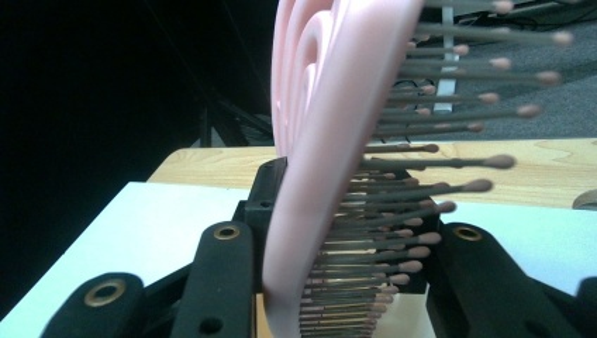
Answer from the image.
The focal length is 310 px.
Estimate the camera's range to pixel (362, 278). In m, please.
Approximately 0.076 meters.
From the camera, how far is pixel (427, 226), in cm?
Looks like 7.5 centimeters.
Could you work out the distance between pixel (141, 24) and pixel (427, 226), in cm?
I get 136.6 centimeters.
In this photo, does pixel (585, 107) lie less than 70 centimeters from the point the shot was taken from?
nope
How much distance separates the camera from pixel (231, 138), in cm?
It's 147.1 centimeters away.
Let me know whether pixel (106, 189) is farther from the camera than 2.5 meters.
nope
